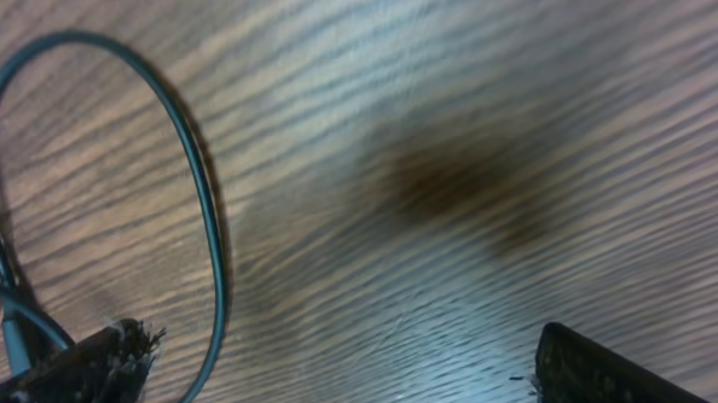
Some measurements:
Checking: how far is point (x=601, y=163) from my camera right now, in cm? That's 11.7 centimeters.
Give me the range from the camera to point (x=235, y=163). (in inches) Its depth is about 5.3 inches.
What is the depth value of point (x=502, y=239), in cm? Depth: 12.6 centimeters.
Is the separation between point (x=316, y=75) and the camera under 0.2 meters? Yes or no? Yes
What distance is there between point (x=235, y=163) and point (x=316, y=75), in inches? Roughly 1.6 inches in a straight line.
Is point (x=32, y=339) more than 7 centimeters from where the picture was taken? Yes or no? Yes
